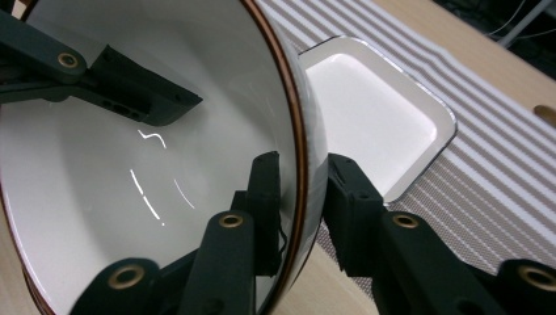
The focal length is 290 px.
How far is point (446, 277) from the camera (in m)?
0.050
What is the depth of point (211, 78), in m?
0.117
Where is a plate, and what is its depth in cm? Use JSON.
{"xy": [391, 124], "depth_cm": 26.9}
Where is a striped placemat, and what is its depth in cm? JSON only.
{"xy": [483, 193], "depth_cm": 25.0}
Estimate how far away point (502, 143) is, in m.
0.288
